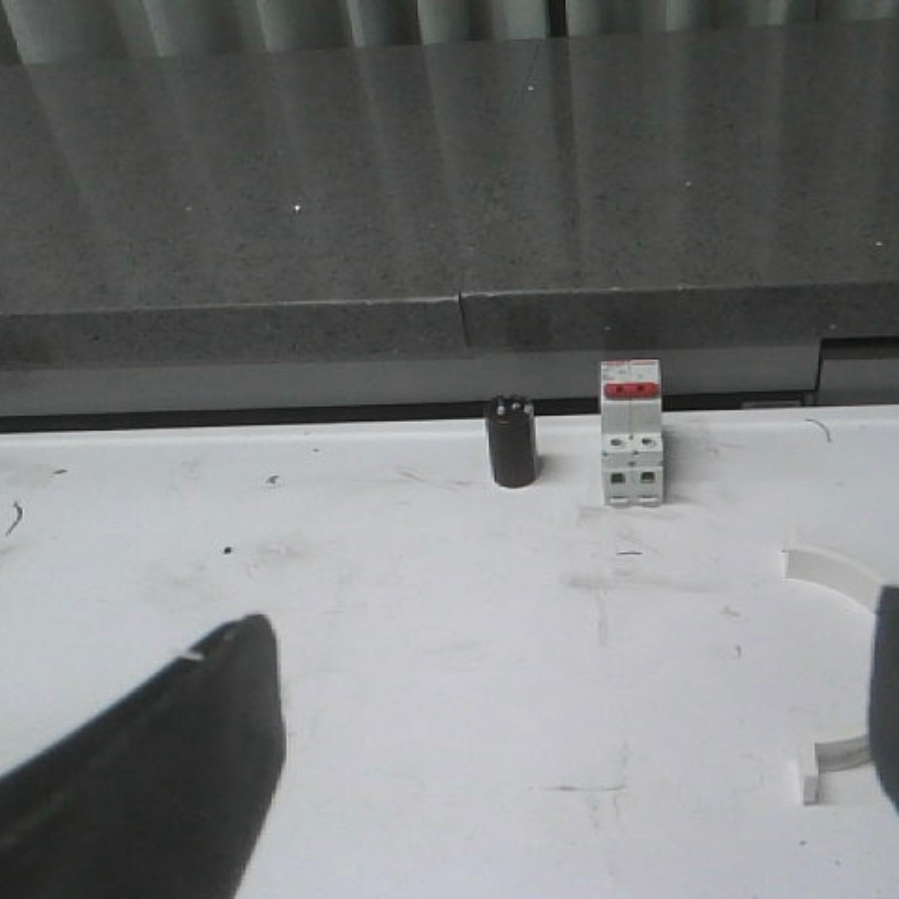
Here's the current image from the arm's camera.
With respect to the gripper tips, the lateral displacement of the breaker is 31 mm to the right.
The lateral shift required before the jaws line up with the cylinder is 38 mm to the left.
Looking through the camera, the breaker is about 528 mm away.
